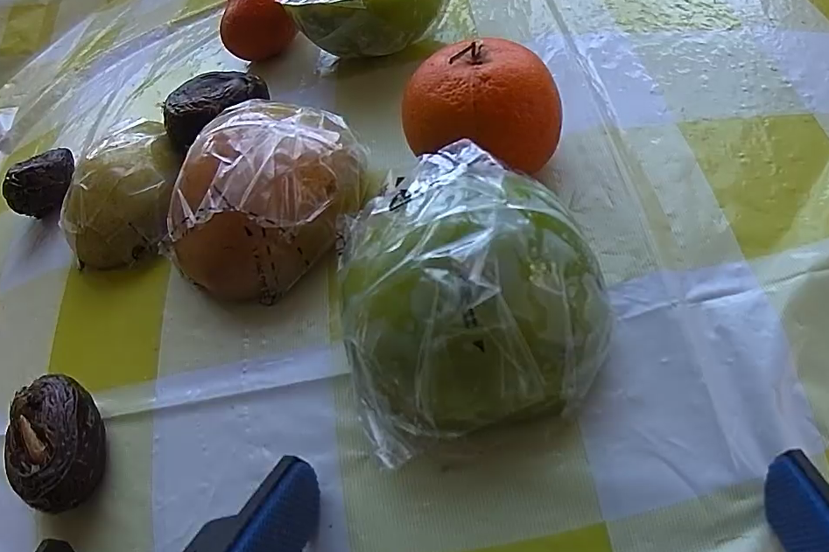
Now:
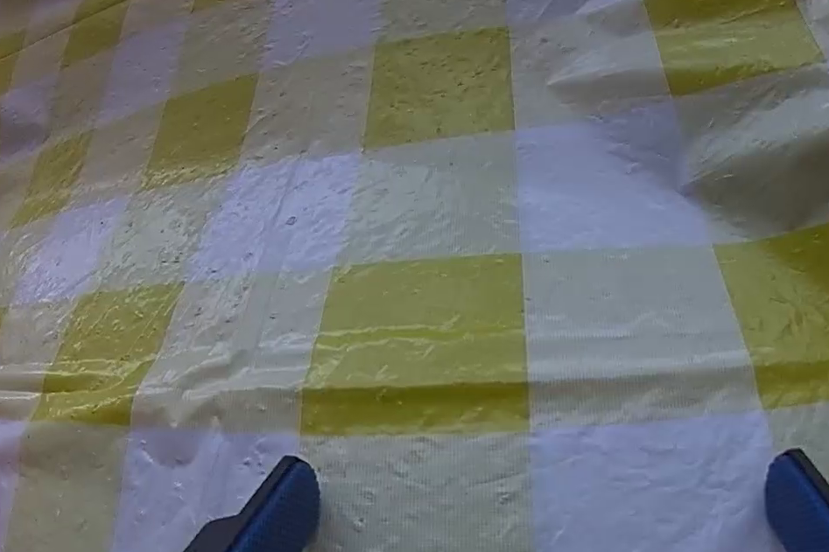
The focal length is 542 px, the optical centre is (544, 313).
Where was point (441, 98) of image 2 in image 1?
out of view
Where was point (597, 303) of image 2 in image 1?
out of view
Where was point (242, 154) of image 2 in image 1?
out of view
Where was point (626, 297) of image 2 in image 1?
out of view
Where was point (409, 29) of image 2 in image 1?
out of view
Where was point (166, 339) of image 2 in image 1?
out of view
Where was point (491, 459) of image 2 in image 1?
out of view
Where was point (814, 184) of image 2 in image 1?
out of view
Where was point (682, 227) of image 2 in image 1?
out of view
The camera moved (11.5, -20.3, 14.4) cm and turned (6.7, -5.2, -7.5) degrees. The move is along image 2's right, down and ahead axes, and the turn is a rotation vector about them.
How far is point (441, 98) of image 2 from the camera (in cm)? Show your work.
In image 1: out of view, so can't triangulate
Estimated depth ≈ 19.1 cm
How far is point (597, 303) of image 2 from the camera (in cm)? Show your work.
In image 1: out of view, so can't triangulate
Estimated depth ≈ 14.4 cm
